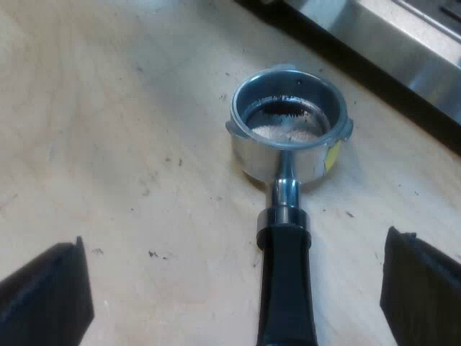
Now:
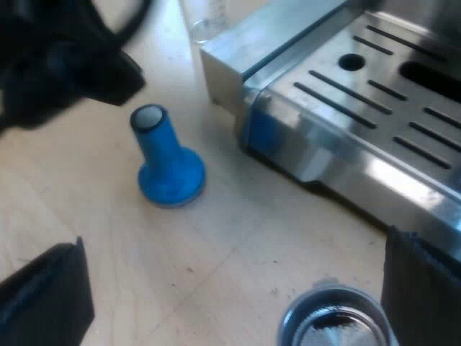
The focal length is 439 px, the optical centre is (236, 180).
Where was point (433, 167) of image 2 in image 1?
out of view
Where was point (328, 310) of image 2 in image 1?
[279, 98]
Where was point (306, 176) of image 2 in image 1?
out of view
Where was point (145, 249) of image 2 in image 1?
[91, 49]
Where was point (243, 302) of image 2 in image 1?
[192, 102]
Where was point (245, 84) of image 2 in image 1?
out of view
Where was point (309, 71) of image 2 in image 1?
out of view
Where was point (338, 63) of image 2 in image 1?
out of view
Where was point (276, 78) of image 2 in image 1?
out of view
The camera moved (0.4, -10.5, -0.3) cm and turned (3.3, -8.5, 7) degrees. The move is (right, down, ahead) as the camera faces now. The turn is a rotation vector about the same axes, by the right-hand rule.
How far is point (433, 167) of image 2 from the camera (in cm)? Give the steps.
In image 1: out of view, so can't triangulate
Estimated depth ≈ 24.5 cm
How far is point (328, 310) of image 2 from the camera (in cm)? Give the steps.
In image 1: (279, 98)
Lens distortion: small
Without the rotation = (279, 98) rotated by (-3.3, 8.5, -7) degrees = (336, 114)
Disparity in y = 114 - 310 = -196 px
Pixels from centre = 114 - 180 = -66 px
Depth = (focal length * move down - pixels from centre * move ahead) / disparity = (439 * (-10.5) - (-66) * (-0.3)) / (-196) = (-4609.5 - 19.8) / (-196) = -4629.3 / (-196) = 23.6 cm
